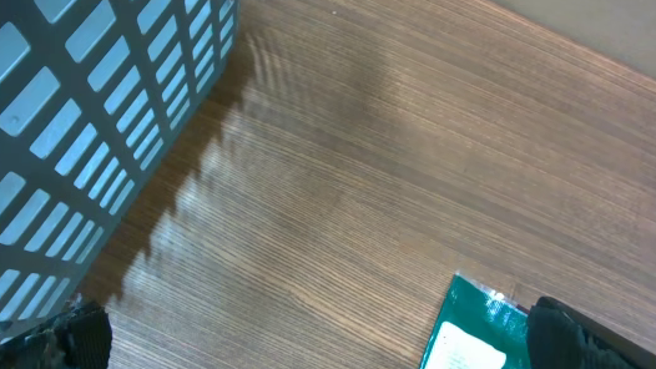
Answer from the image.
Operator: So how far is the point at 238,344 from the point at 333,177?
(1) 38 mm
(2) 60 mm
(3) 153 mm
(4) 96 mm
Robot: 3
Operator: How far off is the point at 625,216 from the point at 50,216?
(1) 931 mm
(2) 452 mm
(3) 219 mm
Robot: 2
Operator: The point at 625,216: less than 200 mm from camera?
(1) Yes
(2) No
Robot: 2
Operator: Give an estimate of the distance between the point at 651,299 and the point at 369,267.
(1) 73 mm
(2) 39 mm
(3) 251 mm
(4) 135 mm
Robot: 3
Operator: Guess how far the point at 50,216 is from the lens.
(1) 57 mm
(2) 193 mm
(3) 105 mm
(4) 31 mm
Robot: 2
